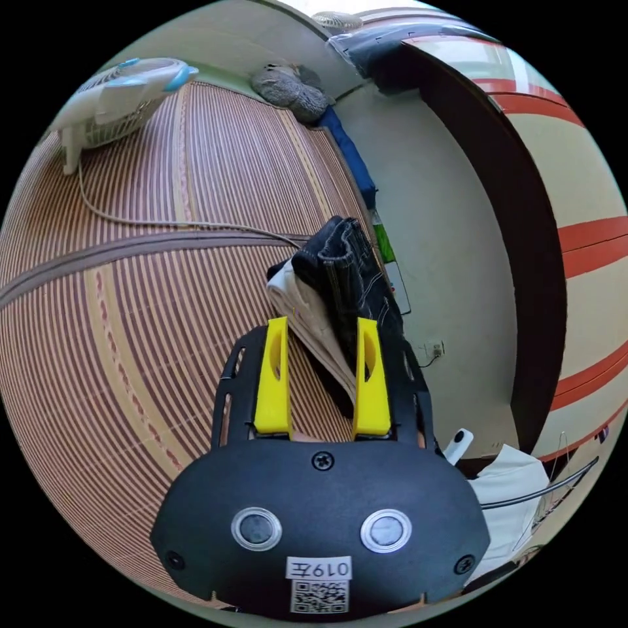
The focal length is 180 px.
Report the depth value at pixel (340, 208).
roughly 17.6 inches
